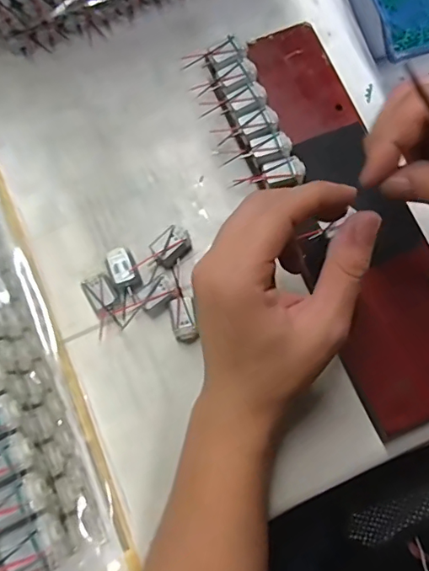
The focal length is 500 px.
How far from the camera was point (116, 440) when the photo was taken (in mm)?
343

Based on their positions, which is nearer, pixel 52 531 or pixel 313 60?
pixel 52 531

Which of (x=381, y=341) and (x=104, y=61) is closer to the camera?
(x=381, y=341)

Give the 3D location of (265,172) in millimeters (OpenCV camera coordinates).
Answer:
(35, -77, 328)

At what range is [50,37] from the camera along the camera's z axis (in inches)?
15.28

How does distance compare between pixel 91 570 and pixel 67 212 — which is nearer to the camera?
pixel 91 570

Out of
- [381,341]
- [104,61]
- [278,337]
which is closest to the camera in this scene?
[278,337]

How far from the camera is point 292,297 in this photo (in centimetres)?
25.3

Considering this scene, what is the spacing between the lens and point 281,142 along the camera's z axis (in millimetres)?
329

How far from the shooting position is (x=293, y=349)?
24.2cm

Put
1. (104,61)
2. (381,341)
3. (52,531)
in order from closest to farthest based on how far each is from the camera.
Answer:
(52,531) < (381,341) < (104,61)

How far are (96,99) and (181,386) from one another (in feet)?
0.75

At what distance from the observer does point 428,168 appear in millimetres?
234

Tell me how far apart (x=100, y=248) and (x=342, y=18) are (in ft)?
0.88

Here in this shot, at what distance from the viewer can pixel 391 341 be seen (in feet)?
1.05

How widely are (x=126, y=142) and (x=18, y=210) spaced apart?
0.09 metres

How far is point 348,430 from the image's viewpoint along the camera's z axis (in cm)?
33.6

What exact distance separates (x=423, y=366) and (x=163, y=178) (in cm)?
22.6

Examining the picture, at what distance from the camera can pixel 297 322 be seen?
243 millimetres

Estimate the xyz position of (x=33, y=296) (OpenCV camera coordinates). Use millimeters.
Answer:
(-125, 7, 355)

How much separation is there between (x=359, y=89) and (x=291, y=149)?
99 mm

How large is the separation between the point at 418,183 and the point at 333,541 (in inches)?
13.09

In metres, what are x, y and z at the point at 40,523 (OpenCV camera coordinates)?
(-0.088, 0.121, 0.267)
